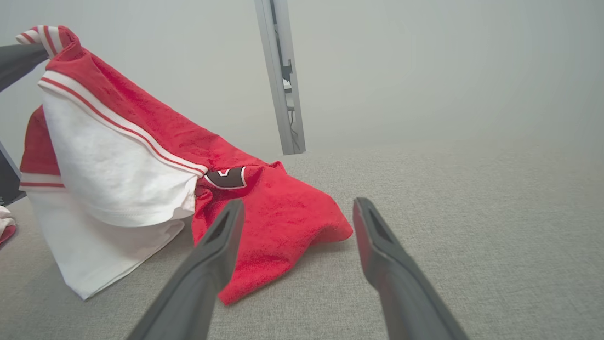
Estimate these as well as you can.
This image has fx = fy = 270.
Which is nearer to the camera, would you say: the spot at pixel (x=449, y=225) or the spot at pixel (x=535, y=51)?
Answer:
The spot at pixel (x=449, y=225).
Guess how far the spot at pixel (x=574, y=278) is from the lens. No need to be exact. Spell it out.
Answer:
Eight inches.
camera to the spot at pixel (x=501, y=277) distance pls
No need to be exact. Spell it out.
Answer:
Nine inches.
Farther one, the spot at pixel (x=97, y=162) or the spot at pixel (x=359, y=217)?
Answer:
The spot at pixel (x=97, y=162).
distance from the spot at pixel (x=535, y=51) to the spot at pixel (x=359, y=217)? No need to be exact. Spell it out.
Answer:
Thirty-two inches.
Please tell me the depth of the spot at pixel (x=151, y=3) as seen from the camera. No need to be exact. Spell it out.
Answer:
Twenty-five inches.
